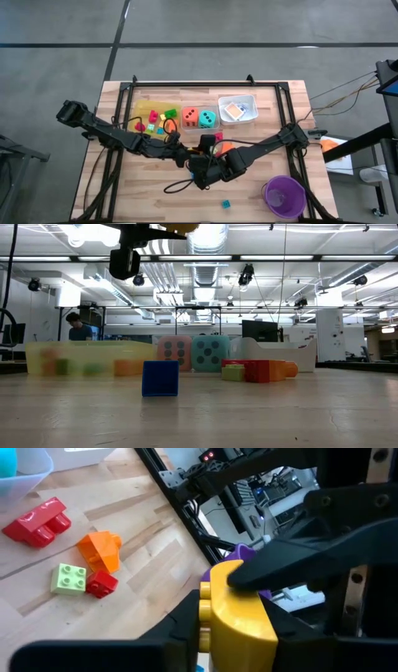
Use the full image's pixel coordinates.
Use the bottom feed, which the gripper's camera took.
How far apart, point to point, are the green block at pixel <73, 579> and the red block at pixel <37, 522>? -> 8 centimetres
For this photo, is the yellow block at pixel <235, 611> or the spot at <136, 595> closer to the camera? -> The yellow block at pixel <235, 611>
Looking at this photo, what's the depth of the orange block at pixel <103, 550>? -> 28 centimetres
I want to know how far the red block at pixel <37, 522> is from the camera. -> 23 centimetres
What is the distance between the camera and the spot at <248, 519>? -> 115 centimetres
Between the spot at <247, 491> and the green block at pixel <73, 579>, which is at greater depth? -> The spot at <247, 491>
